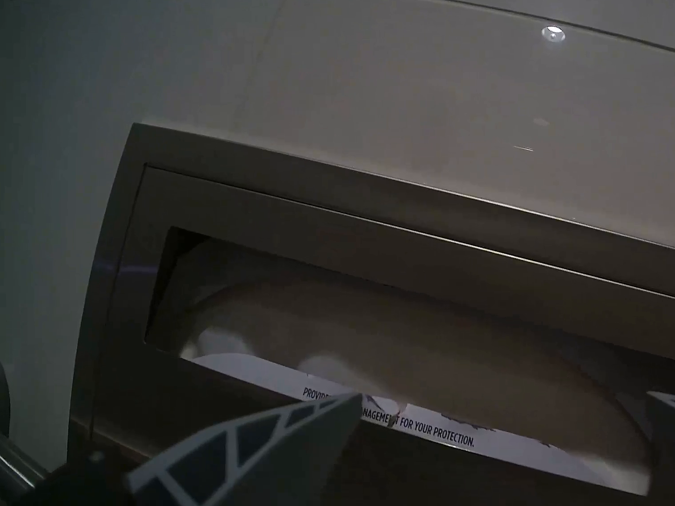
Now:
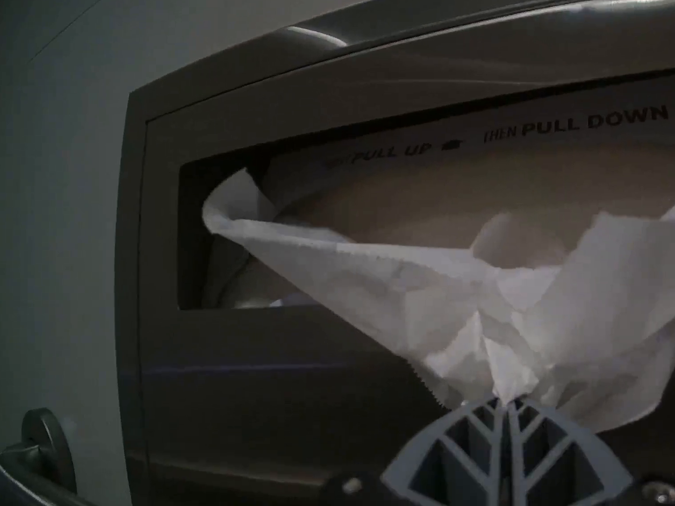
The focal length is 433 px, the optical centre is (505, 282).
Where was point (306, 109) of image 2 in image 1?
[293, 238]
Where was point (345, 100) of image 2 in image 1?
[326, 248]
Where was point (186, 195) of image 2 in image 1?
[167, 248]
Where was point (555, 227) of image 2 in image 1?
[448, 373]
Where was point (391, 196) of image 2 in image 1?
[337, 303]
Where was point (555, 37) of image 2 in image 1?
[485, 273]
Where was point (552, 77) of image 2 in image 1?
[473, 301]
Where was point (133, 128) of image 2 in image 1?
[132, 162]
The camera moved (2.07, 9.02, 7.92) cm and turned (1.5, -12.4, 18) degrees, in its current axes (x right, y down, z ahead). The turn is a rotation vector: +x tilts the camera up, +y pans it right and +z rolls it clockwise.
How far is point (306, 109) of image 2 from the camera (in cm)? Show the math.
In image 1: (293, 238)
Lens distortion: too large to triangulate
Depth by eye: about 18.7 cm
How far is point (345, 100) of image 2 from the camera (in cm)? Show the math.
In image 1: (326, 248)
Lens distortion: small
With the camera's turn undone = (326, 248) rotated by (-1.5, 12.4, -18) degrees = (427, 300)
Shift in y = 300 - 100 = 200 px
Pixels from centre = 300 - 282 = 18 px
Depth = (focal length * move down - pixels from centre * move ahead) / shift = (433 * 9.02 - 18 * 7.92) / 200 = (3905.66 - 142.56) / 200 = 3763.1 / 200 = 18.8 cm
